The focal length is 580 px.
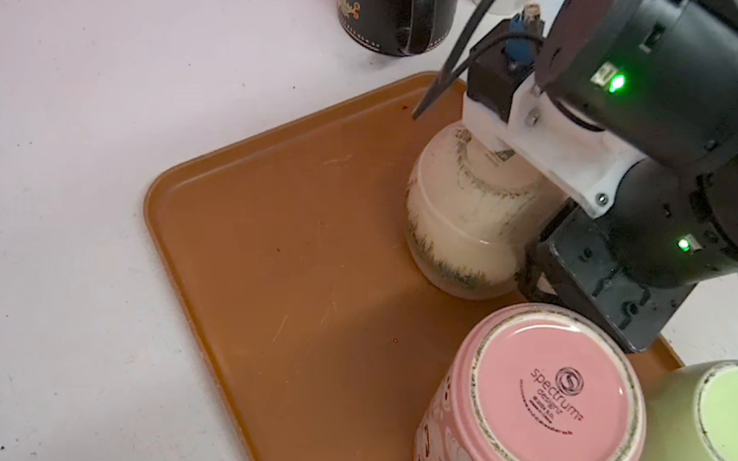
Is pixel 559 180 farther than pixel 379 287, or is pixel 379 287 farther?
pixel 379 287

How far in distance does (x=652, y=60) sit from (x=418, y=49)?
32.5 cm

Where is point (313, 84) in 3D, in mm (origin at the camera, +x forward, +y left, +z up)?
(491, 44, 107)

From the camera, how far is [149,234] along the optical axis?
1.327 ft

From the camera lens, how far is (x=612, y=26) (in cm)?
17.1

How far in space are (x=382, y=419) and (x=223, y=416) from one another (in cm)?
9.7

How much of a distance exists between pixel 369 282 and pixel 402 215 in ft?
0.190

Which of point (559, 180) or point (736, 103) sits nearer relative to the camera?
point (736, 103)

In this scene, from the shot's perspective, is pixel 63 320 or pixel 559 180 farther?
pixel 63 320

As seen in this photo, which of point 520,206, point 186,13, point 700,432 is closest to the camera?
point 700,432

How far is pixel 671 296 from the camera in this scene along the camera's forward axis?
0.271 m

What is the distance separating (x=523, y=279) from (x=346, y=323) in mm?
115

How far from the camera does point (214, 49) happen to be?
503 millimetres

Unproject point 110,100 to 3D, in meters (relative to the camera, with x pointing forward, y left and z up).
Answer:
(0.466, 0.198, 0.090)

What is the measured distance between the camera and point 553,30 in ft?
0.698

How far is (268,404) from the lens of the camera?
0.344 m

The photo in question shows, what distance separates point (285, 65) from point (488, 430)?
1.168ft

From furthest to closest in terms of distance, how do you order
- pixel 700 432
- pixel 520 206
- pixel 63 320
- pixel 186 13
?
pixel 186 13 > pixel 63 320 > pixel 520 206 > pixel 700 432

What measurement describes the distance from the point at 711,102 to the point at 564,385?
121 mm

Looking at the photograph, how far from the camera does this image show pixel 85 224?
405mm

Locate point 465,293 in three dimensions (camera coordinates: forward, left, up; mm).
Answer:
(382, -65, -41)

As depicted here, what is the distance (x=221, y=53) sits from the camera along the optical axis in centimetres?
50.2

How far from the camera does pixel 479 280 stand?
366 mm
